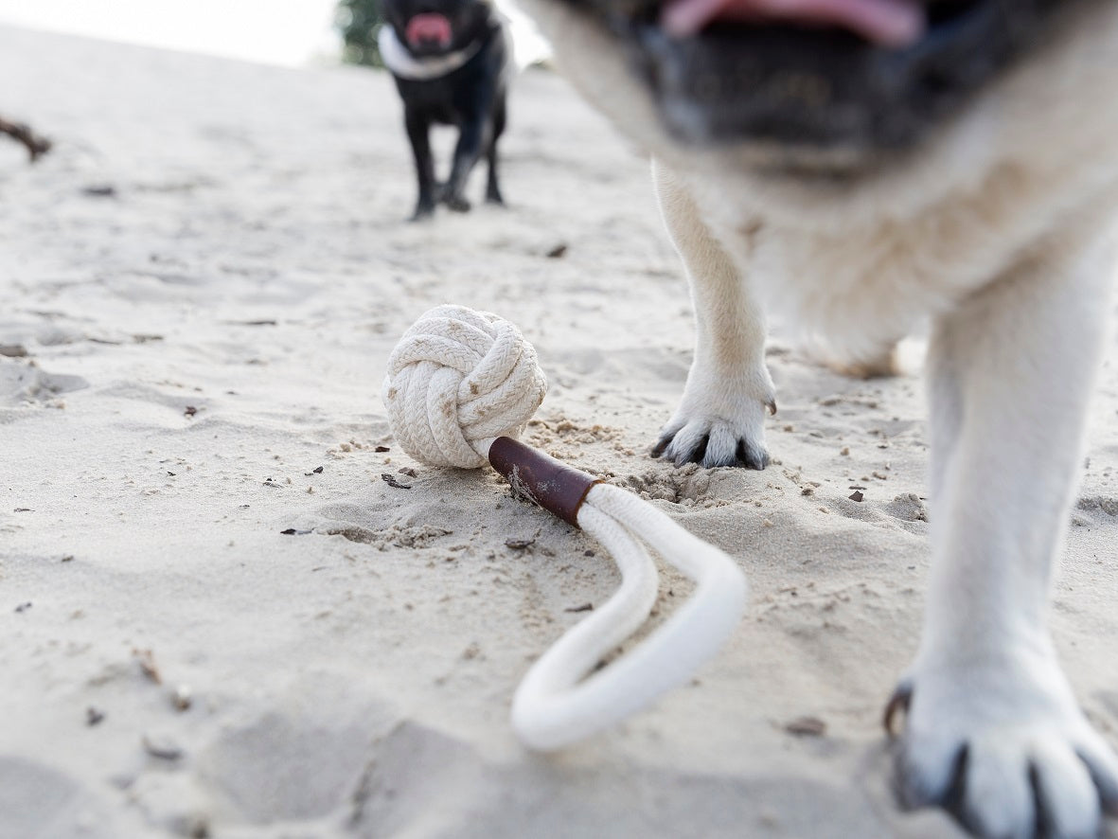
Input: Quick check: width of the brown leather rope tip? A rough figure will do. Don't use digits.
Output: twenty-two millimetres
